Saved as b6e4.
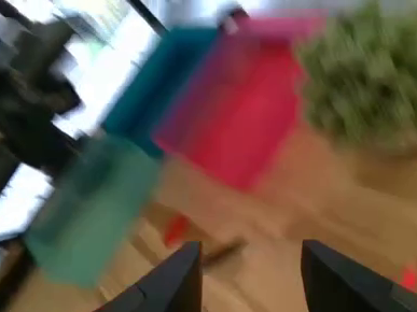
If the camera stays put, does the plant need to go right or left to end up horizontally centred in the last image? left
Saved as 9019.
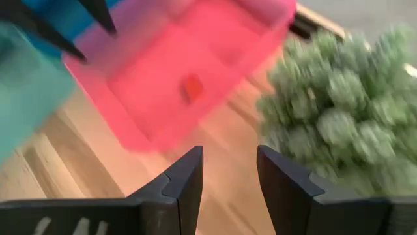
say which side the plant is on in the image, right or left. right
